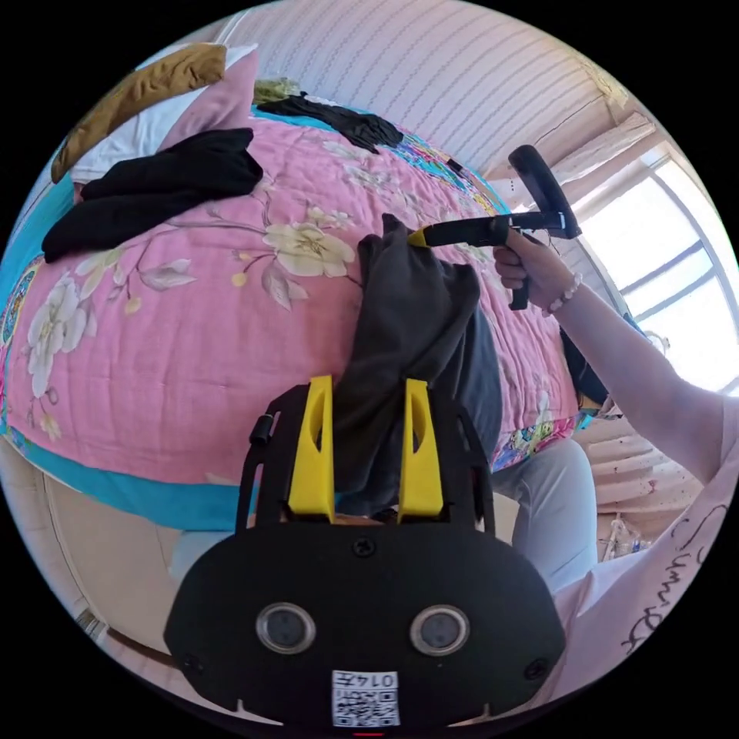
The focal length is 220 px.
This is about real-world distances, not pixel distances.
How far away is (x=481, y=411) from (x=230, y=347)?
25.2cm

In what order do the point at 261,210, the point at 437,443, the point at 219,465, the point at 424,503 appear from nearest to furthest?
the point at 424,503
the point at 437,443
the point at 219,465
the point at 261,210

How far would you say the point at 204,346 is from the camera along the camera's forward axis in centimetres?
13.1

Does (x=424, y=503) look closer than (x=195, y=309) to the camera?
Yes

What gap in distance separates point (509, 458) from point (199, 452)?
446mm

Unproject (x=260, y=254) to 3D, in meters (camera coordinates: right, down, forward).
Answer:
(-0.105, -0.116, 0.168)

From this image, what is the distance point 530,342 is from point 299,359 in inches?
17.28

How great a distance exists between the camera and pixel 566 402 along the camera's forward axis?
428 millimetres

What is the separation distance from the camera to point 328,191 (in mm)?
244

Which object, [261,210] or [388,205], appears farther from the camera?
[388,205]

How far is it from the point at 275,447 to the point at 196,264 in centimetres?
18.1

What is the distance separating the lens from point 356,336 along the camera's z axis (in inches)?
7.05

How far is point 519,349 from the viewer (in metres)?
0.340

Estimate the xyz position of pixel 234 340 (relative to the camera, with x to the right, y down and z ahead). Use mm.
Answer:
(-105, -28, 143)

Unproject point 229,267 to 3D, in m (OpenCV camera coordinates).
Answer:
(-0.126, -0.097, 0.151)

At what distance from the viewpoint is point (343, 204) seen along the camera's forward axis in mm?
248

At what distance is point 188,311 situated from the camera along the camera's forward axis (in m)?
0.128

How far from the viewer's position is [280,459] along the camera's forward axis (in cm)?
7.4

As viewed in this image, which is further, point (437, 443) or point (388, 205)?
point (388, 205)

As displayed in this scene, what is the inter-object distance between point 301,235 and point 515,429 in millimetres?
391

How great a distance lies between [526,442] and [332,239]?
1.484 ft

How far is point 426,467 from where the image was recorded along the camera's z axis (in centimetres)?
7.3

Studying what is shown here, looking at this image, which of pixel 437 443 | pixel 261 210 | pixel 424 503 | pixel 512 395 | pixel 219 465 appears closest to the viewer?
pixel 424 503
